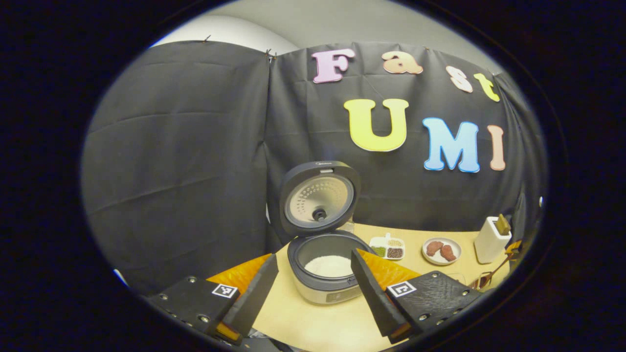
(1) What is the Euclidean distance between the spot at (x=346, y=202) and the rice cooker at (x=329, y=279)? Use inches. Round it. (Use "null" if it's out of view.)
Solution: The actual distance between the spot at (x=346, y=202) and the rice cooker at (x=329, y=279) is close to 11 inches.
(2) distance camera the spot at (x=232, y=232)
Use inches. Round it.
Solution: The spot at (x=232, y=232) is at a depth of 31 inches.
(3) Find a divided dish. Give the pixel, then the depth in inches. (Use "null" if it's out of view.)
Solution: (x=387, y=247), 23 inches
